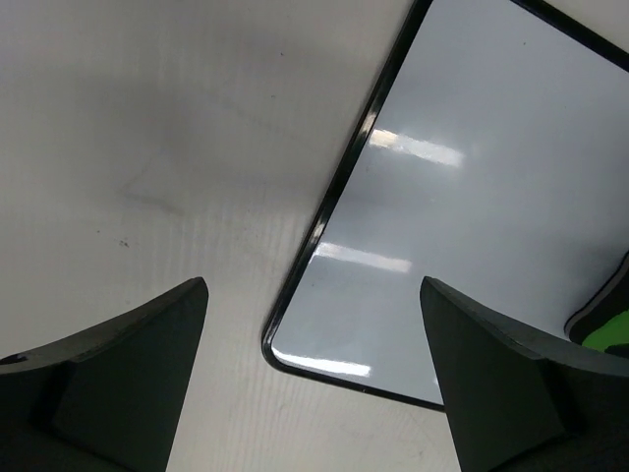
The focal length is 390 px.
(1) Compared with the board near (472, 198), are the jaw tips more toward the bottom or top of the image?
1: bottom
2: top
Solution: 1: bottom
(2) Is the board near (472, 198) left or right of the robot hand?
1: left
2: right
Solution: 2: right
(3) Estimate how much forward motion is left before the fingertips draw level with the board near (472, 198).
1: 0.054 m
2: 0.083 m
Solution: 1: 0.054 m
